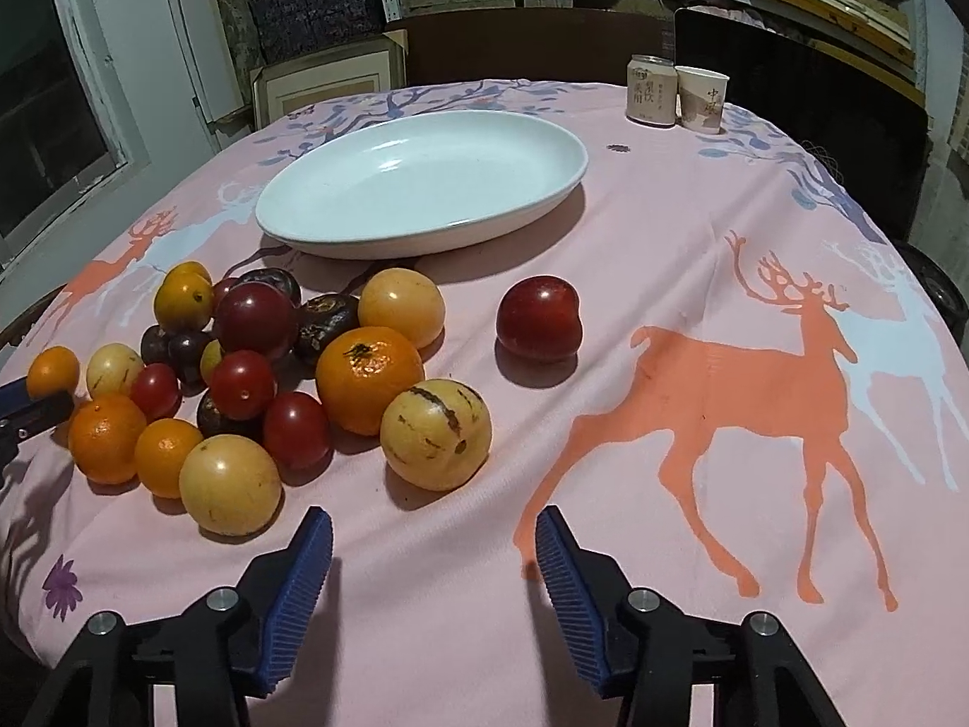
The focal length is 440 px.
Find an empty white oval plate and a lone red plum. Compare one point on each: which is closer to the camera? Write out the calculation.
Empty white oval plate: pixel (423, 182), depth ≈ 32.6 cm
Lone red plum: pixel (539, 318), depth ≈ 17.2 cm
Comparison: 17.2 < 32.6
Closer to the camera: lone red plum
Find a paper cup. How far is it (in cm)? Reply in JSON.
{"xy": [702, 99], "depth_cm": 35.5}
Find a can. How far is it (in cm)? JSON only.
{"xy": [650, 92], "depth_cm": 37.3}
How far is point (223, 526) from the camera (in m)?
0.144
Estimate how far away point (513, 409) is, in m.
0.176
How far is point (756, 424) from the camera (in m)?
0.154
